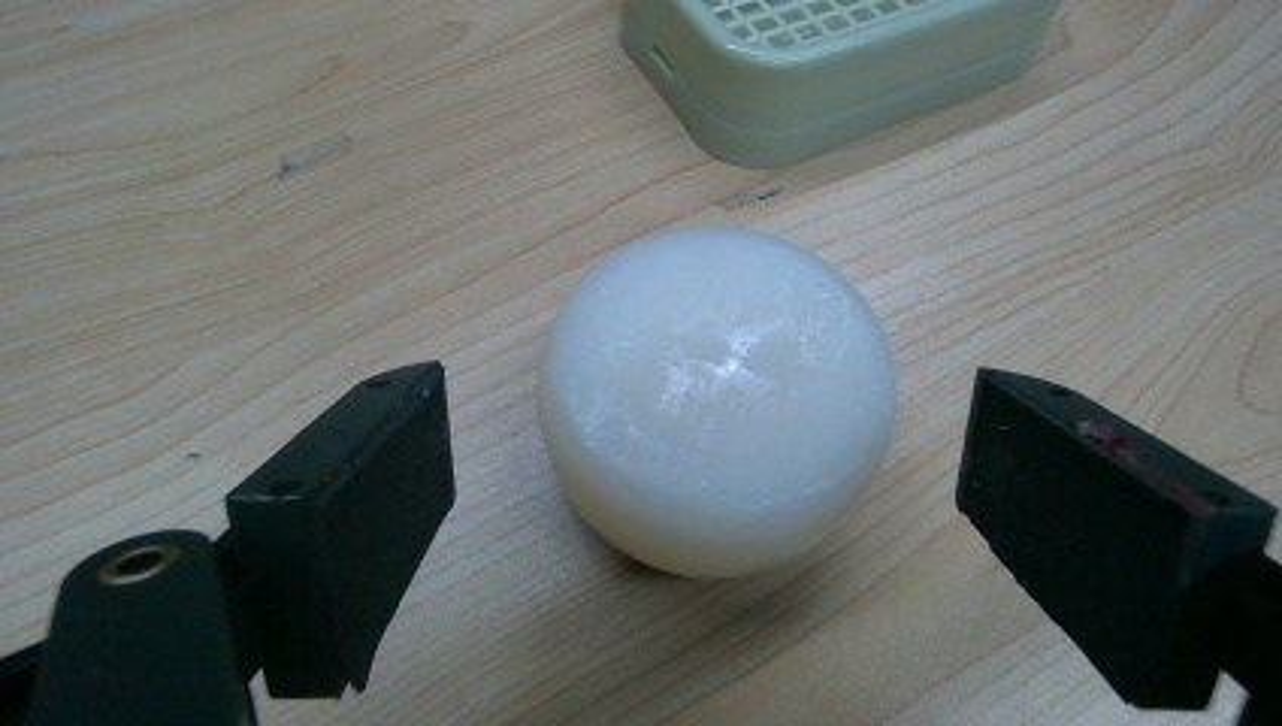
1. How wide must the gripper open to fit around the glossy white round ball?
around 6.1cm
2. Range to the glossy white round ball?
around 10.8cm
